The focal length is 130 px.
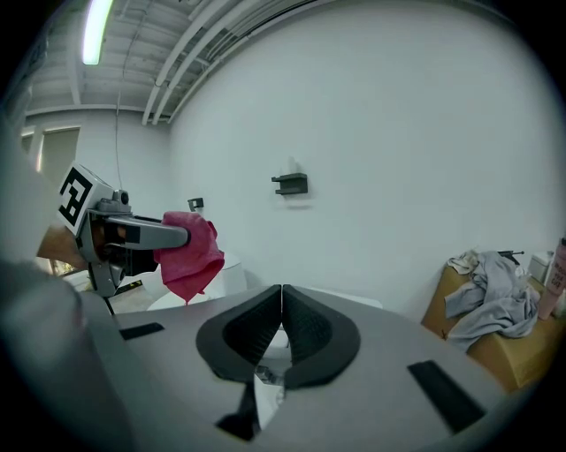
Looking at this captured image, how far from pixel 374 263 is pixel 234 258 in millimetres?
846

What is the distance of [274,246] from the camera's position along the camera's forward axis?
0.863 meters

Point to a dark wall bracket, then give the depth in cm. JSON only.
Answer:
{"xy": [292, 184], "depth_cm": 66.5}

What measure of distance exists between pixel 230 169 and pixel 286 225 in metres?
0.622

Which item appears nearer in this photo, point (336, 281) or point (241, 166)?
point (336, 281)

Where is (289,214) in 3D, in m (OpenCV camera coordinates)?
(0.032, -0.054, 0.762)

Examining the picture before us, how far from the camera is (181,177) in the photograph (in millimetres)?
1459

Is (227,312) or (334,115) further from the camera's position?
(334,115)

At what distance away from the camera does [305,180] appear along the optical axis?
2.170ft

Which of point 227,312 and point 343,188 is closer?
point 227,312

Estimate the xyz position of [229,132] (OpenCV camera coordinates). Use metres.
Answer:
(-0.420, -0.708, 0.870)

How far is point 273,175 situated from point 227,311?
77.3 centimetres

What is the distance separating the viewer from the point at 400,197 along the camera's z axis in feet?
1.528

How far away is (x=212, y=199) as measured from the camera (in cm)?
113.3

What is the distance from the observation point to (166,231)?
0.123m

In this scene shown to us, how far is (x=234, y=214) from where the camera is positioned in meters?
1.004

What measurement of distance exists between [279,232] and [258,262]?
32.5 centimetres

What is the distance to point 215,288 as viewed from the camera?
2.535 feet
